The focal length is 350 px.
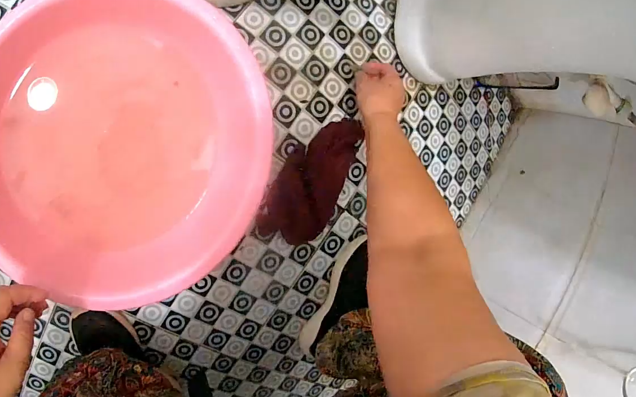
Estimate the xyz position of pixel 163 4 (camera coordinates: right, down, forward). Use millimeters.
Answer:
(-152, -202, 291)

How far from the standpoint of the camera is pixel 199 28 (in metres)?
0.331

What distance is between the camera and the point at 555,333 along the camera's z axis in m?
0.452

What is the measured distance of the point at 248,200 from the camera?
1.199 ft

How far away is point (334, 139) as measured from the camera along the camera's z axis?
50.3 cm

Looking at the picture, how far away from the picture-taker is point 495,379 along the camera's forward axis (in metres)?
0.158

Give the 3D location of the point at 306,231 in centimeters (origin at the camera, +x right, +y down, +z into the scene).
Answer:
(-1.7, 4.9, 51.4)

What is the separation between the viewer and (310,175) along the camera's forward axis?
49.8 centimetres

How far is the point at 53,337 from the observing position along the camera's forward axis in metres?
0.356

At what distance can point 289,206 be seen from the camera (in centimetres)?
49.1

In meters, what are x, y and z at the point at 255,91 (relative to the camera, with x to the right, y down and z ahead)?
(-0.062, -0.110, 0.340)

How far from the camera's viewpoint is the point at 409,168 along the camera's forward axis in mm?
345
